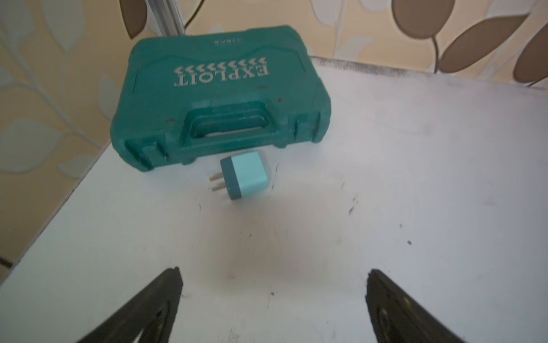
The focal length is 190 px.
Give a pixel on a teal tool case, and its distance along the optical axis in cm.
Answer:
(220, 97), 21.8 cm

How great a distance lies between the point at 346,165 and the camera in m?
0.24

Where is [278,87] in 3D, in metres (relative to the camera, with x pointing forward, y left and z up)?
(0.227, -0.006, 0.092)

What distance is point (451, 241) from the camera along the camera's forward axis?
197mm

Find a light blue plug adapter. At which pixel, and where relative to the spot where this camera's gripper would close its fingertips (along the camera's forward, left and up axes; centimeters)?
(244,175), offset (10.6, 3.0, 4.6)

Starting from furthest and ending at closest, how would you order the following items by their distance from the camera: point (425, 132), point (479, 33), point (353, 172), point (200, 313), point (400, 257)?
point (479, 33) > point (425, 132) > point (353, 172) > point (400, 257) > point (200, 313)

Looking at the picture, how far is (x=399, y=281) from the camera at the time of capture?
17.9 cm

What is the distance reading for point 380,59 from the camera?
35.5 cm

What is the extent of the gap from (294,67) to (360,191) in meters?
0.17

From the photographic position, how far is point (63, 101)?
0.24m

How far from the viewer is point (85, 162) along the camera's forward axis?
0.28m

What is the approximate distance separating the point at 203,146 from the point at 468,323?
289 millimetres

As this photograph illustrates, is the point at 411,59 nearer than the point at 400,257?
No

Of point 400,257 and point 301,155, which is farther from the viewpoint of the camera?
point 301,155

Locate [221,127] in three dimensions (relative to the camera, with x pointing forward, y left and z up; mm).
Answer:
(237, 65, 51)

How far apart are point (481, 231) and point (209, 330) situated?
0.29m

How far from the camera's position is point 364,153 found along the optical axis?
250 millimetres

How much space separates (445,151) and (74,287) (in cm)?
43.4

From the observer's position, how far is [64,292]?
172 mm
